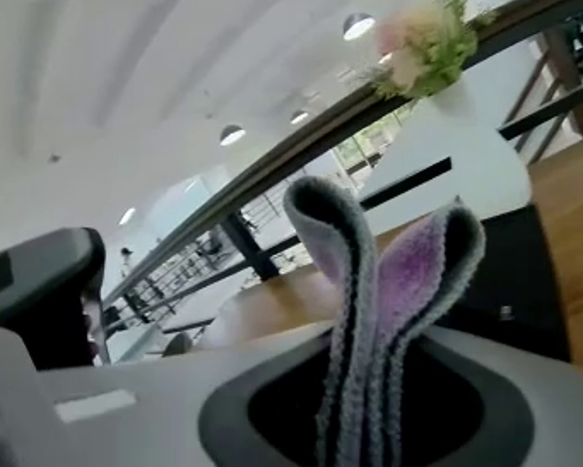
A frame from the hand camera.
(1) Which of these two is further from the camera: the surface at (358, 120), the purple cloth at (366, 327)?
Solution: the surface at (358, 120)
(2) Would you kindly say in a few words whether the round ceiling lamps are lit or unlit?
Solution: They are lit
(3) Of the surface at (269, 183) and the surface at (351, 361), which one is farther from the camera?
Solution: the surface at (269, 183)
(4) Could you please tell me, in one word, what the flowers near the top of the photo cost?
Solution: Unknown
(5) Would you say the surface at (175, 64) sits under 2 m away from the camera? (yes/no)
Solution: no
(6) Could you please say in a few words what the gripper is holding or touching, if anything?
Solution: A grey and purple cloth
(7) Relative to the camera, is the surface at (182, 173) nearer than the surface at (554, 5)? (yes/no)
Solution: no
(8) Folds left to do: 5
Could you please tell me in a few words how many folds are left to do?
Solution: 5 folds
